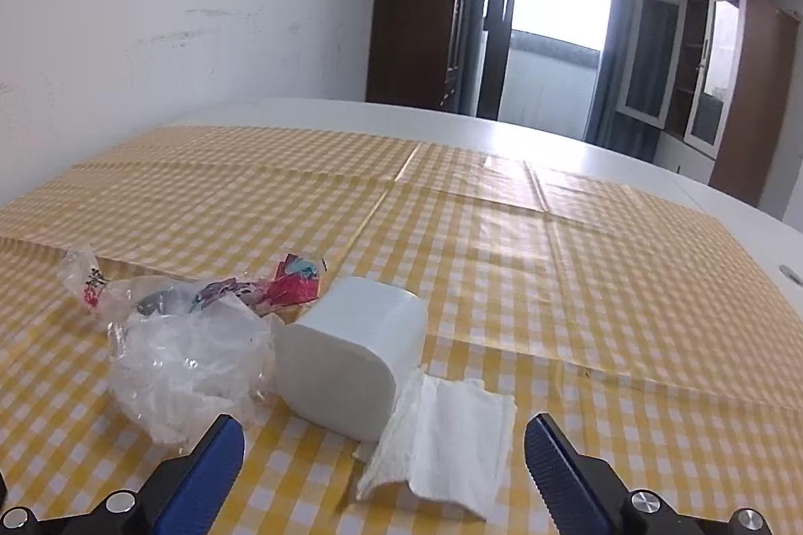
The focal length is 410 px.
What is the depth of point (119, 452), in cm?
18.2
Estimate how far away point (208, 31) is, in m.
0.825
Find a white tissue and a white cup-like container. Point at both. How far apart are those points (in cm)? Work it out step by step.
White tissue: at (445, 441), depth ≈ 19.2 cm
White cup-like container: at (344, 362), depth ≈ 18.6 cm
Offset across the image ≈ 6.2 cm
Depth offset = 19.2 - 18.6 = 0.6 cm
Total distance = √(offset across the image² + depth offset²) = √(6.2² + 0.6²) = 6.2 cm
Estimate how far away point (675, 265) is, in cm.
41.3
